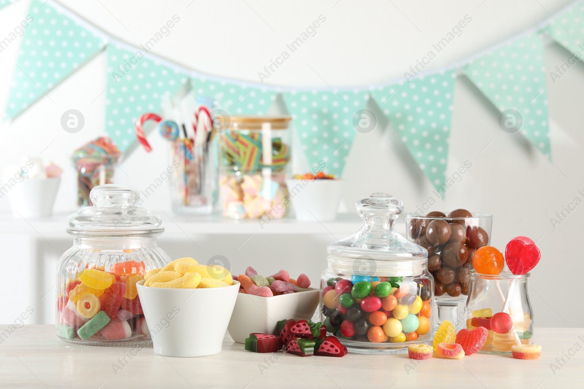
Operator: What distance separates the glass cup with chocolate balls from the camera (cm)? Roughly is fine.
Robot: 94
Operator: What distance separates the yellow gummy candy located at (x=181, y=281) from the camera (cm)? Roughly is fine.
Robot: 84
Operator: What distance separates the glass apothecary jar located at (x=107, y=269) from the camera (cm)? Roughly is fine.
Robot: 91
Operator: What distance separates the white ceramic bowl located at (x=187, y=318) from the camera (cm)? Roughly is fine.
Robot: 85
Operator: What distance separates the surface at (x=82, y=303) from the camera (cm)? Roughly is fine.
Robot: 89
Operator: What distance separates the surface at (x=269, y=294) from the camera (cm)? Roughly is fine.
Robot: 90
